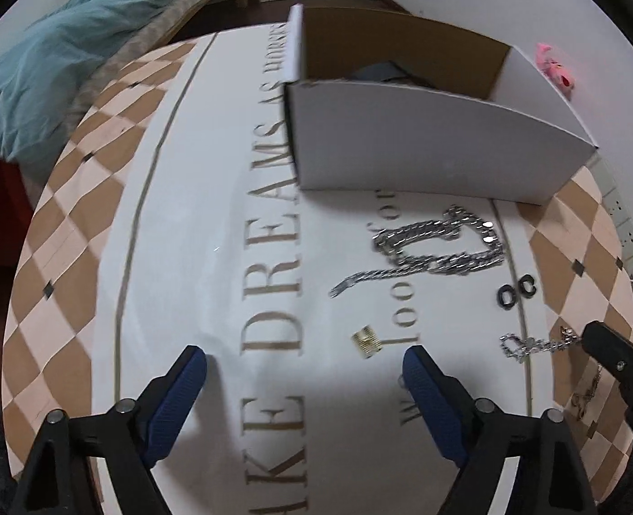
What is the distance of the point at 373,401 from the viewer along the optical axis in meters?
0.11

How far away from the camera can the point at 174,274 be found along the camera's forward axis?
0.436ft

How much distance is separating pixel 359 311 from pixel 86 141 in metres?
0.29

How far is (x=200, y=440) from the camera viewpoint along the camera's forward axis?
0.10 metres

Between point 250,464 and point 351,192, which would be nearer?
point 250,464

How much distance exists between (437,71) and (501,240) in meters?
0.15

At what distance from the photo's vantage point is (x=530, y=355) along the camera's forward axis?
0.376 ft

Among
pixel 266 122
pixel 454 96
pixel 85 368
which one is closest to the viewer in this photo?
pixel 454 96

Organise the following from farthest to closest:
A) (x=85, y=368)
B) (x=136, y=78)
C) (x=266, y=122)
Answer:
1. (x=136, y=78)
2. (x=266, y=122)
3. (x=85, y=368)

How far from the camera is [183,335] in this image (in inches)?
4.74

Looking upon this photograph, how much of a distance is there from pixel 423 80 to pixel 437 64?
0.08m

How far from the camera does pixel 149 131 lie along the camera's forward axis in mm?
180

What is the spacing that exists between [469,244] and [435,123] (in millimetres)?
72

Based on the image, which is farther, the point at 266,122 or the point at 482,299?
the point at 266,122

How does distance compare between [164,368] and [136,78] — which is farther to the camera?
[136,78]

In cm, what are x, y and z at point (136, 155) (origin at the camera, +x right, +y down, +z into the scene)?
(-13.6, -8.0, 16.9)

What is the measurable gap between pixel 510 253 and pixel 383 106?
0.375 ft

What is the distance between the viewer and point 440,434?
67 millimetres

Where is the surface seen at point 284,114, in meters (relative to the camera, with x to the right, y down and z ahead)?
(-0.012, -0.059, 0.102)

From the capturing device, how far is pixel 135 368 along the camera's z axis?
0.11 m

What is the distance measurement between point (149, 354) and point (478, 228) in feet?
0.64

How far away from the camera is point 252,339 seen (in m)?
0.12

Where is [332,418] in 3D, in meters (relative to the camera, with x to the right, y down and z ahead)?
(0.008, 0.070, 0.107)
